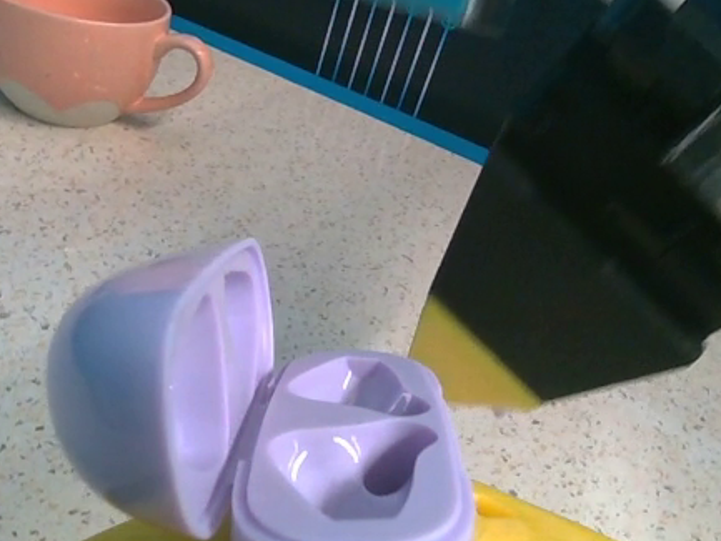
Operator: Estimate the distance between the camera and the point at <255, 70>. I need it in cm.
Robot: About 60.2 cm from the camera.
Operator: Estimate how far from the lens the point at <661, 466> is. I need it in cm.
Robot: About 31.4 cm from the camera.
Operator: depth from camera for the peach cup at <75, 39>
I need it in cm.
Robot: Maybe 35.9 cm.
Operator: Say the depth of the point at <658, 105>. I need it in cm.
Robot: 11.2 cm.
Operator: How far is the point at <348, 433> from me, looking through this camera in cm?
Robot: Estimated at 6.5 cm.
